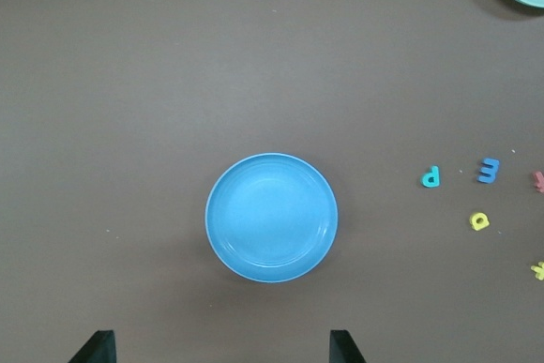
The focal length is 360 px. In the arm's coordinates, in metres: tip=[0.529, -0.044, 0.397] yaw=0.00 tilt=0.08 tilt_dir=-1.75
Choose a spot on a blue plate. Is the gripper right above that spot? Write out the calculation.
Blue plate: at (272, 210)
Going straight down, the gripper lands at: (243, 198)
Gap right in the picture ≈ 0.043 m
Gap up in the picture ≈ -0.020 m
Picture right, in the arm's axes = (cos(yaw), sin(yaw)) = (cos(0.00), sin(0.00)) = (1.000, 0.000)
Picture up, in the arm's axes = (-sin(yaw), cos(yaw)) = (0.000, 1.000)
Move = gap right × picture right + gap up × picture up = 0.043 × (1.000, 0.000) + (-0.020) × (0.000, 1.000) = (0.043, -0.020) m
Target = tip + move = (0.529, -0.044) + (0.043, -0.020) = (0.572, -0.064) m
Distance to move = √(0.043² + (-0.020)²) = 0.047 m
Lined up (within 0.02 m)? 0.047 ≥ 0.02, so no
